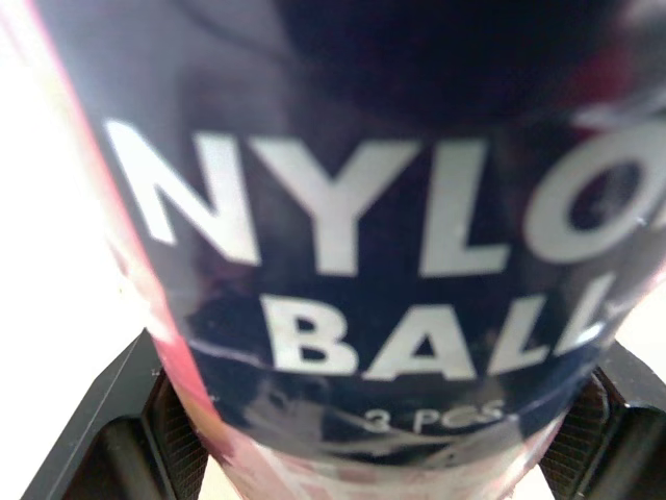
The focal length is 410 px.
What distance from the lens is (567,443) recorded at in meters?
0.067

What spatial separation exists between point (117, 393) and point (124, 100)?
4.5 centimetres

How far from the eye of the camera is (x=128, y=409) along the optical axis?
5.8 centimetres

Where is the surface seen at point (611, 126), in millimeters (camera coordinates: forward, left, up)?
(36, -25, 11)

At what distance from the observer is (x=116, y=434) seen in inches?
2.25

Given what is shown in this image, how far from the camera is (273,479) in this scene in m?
0.062

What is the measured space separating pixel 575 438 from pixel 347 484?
0.038m

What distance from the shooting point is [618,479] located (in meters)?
0.061

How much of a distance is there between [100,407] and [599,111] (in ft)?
0.233

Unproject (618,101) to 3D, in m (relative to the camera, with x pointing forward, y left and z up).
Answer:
(0.035, -0.025, 0.013)

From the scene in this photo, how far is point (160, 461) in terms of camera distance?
2.45 inches

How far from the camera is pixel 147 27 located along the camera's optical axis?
0.106 feet

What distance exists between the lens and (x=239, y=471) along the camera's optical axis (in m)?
0.064

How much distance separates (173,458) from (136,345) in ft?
0.064

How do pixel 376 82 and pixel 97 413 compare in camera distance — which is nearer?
pixel 376 82

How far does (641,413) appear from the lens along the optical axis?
0.056 metres

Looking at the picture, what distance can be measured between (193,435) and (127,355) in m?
0.017

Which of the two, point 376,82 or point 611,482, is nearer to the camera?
point 376,82

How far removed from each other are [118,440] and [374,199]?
0.051 meters

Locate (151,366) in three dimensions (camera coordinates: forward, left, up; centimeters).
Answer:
(6.5, 2.9, -1.9)
